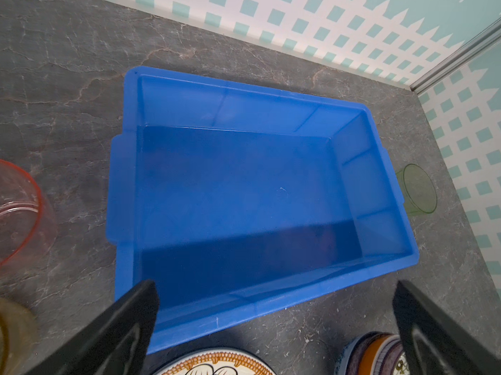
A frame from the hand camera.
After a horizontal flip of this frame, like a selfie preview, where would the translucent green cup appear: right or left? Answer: Left
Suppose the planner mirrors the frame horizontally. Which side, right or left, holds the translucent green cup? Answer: Left
